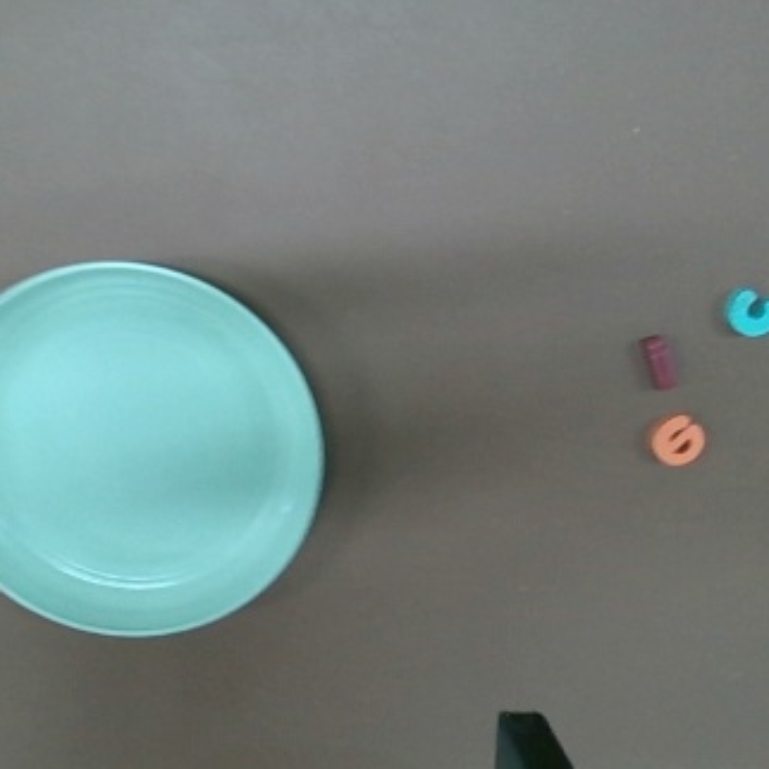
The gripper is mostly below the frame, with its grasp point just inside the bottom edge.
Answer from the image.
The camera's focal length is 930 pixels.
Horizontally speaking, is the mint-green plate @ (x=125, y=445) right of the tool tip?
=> no
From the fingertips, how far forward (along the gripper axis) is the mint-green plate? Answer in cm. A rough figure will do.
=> 32 centimeters
